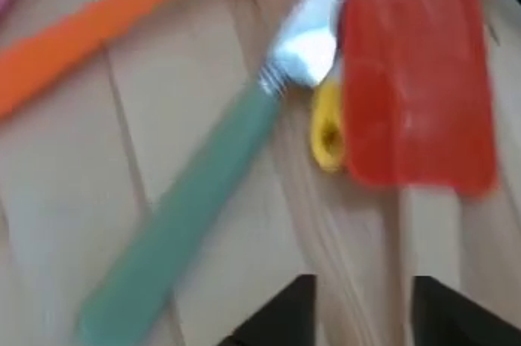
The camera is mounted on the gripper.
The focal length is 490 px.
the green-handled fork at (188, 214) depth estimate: 0.16 m
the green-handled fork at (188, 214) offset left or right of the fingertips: 0.05 m left
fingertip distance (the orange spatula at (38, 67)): 0.13 m
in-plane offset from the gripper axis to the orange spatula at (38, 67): 0.10 m left, 0.04 m up
